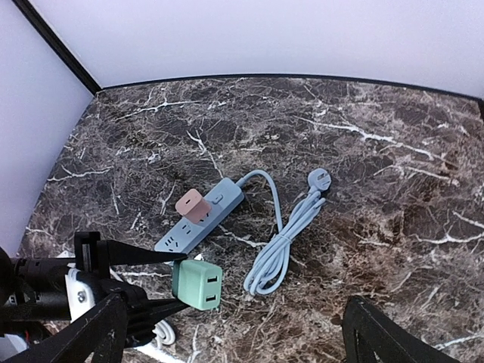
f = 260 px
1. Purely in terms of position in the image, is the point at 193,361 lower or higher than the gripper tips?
Lower
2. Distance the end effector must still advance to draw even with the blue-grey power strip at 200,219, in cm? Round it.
About 28cm
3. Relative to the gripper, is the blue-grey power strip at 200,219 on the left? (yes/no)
Yes
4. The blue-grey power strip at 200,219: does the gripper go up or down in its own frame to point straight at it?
Down
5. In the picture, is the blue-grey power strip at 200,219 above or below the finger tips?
Above
